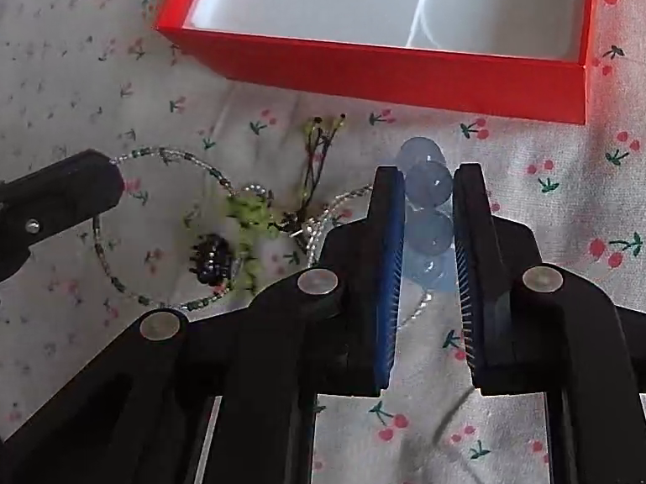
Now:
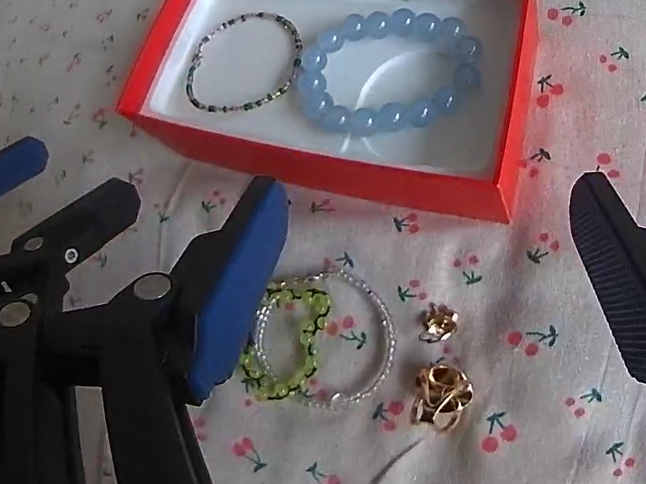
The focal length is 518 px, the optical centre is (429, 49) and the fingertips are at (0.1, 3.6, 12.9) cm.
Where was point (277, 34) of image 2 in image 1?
out of view
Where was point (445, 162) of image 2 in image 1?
[522, 49]
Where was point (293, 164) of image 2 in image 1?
[352, 69]
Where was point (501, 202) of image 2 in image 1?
[583, 89]
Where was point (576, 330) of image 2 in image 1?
out of view
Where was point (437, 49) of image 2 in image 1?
out of view
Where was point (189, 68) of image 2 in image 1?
out of view
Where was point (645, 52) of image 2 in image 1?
out of view
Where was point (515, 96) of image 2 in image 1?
out of view
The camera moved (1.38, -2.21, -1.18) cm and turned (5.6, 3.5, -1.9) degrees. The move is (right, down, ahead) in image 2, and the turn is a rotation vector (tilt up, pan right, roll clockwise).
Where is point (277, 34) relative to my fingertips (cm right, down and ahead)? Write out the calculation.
Match in image 1: out of view, so can't triangulate
Estimated depth ≈ 23.7 cm
Right of the camera ≈ -7.2 cm
Down from the camera ≈ -0.7 cm
Offset = (right, down, depth) − fingertips = (-7.2, -0.7, 23.7) − (0.1, 3.6, 12.9) = (-7.3, -4.3, 10.8) cm
Is that point where the fingertips would close? no
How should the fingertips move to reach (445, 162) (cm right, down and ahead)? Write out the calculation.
Match in image 1: (522, 49)
Lens distortion: small
With the camera's turn undone = (522, 49) rotated by (-5.6, -3.5, 1.9) degrees = (489, 102)
Parallax in y = 102 − 162 = -60 px
Pixels from centre = 102 − 49 = 53 px
Depth = (focal length × move down − pixels from centre × move ahead) ÷ parallax = (518 × (-2.21) − 53 × (-1.18)) ÷ (-60) = (-1144.78 − (-62.54)) ÷ (-60) = -1082.24 ÷ (-60) = 18.0 cm
Right of the camera = (x − centre x) × depth ÷ focal length = (445 − 429) × 18.0 ÷ 518 = 0.6 cm
Down from the camera = (y − centre y) × depth ÷ focal length = (162 − 49) × 18.0 ÷ 518 = 3.9 cm
Offset = (right, down, depth) − fingertips = (0.6, 3.9, 18.0) − (0.1, 3.6, 12.9) = (0.5, 0.3, 5.1) cm
Is that point where the fingertips would close? no
